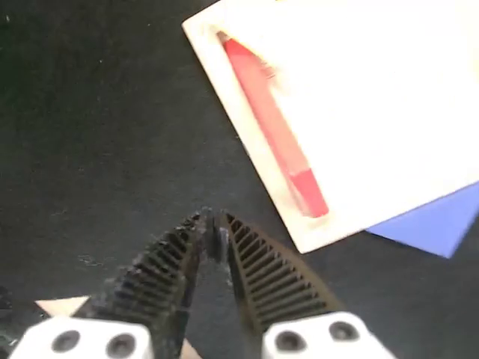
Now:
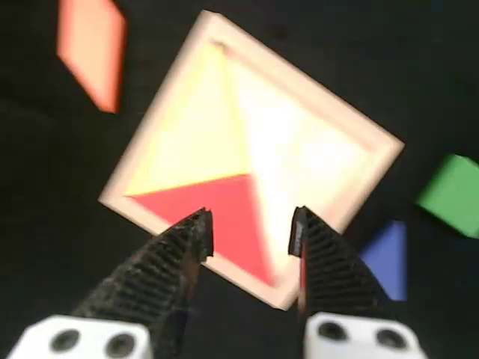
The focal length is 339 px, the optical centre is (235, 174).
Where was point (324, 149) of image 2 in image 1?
[428, 53]
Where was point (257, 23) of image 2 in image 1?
out of view
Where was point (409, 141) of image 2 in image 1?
out of view
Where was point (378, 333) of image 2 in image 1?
on the gripper
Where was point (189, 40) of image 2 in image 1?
out of view
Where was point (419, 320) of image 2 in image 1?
[450, 283]
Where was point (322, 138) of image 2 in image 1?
[432, 36]
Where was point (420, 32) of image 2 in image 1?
out of view
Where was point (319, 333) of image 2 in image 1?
on the gripper
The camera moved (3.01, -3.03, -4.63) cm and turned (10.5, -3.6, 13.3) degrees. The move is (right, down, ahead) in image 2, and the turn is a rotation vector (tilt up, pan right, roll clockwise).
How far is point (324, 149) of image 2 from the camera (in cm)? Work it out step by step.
Same point in image 1: (428, 53)
Lens distortion: small
With the camera's turn undone = (428, 53) rotated by (-10.5, 3.6, -13.3) degrees = (419, 74)
Disparity in x = 419 - 324 = 95 px
Pixels from centre = 419 - 235 = 184 px
Depth = (focal length * move right - pixels from centre * move ahead) / disparity = (339 * 3.01 - 184 * (-4.63)) / 95 = (1020.39 - (-851.92)) / 95 = 1872.31 / 95 = 19.7 cm
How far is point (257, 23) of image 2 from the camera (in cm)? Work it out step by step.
Same point in image 1: out of view, so can't triangulate
Depth by eye ≈ 18.6 cm
